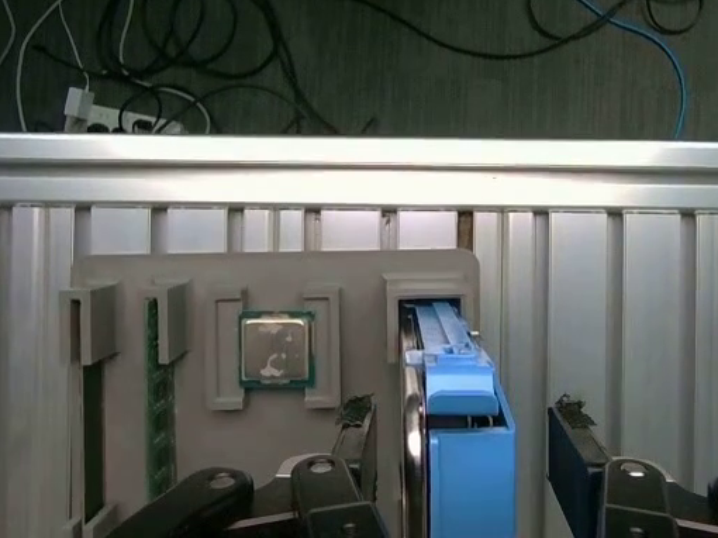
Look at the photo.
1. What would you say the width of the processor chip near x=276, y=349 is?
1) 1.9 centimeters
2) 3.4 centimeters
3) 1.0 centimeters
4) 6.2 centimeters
2)
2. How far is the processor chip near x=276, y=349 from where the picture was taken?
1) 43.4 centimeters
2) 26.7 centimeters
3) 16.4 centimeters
2)
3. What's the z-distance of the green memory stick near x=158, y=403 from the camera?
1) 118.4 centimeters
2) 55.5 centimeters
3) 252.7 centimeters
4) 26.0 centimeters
4)
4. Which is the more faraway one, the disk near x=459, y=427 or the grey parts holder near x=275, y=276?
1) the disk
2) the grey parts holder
2)
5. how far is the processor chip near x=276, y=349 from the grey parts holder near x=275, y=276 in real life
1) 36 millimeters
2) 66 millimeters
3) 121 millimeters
1)
